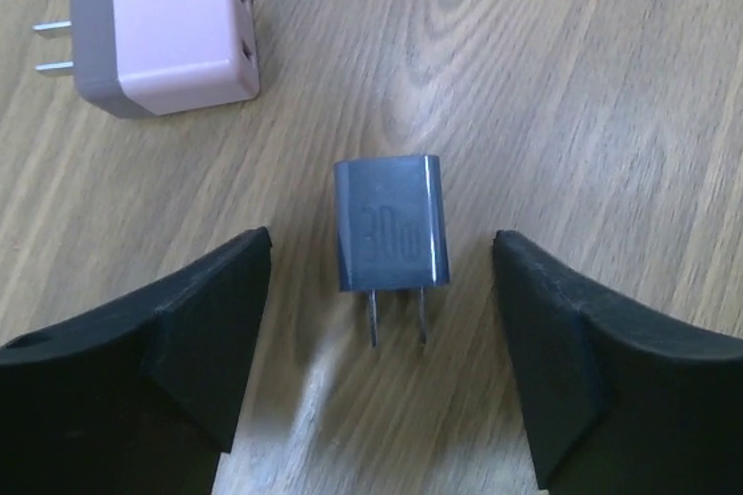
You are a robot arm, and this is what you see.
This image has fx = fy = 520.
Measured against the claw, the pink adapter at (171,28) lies left.
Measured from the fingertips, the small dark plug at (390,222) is 2.1 centimeters away.
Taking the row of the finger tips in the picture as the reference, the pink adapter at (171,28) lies above it.
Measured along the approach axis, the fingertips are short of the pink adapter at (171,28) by 3.8 centimeters.
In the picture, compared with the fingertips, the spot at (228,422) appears lower.
